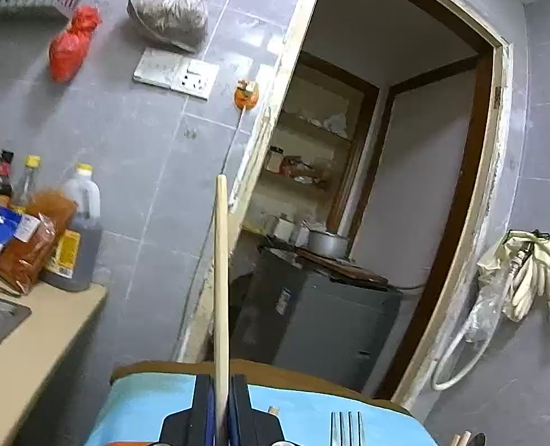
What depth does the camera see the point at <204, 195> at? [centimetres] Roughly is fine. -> 74 centimetres.
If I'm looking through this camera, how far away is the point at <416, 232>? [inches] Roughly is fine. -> It's 59 inches away.
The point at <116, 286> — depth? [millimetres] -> Roughly 696 millimetres.
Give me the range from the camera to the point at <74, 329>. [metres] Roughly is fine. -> I'd say 0.45 metres.
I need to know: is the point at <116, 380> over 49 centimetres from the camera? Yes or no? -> No.
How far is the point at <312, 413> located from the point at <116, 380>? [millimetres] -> 282 millimetres or so.
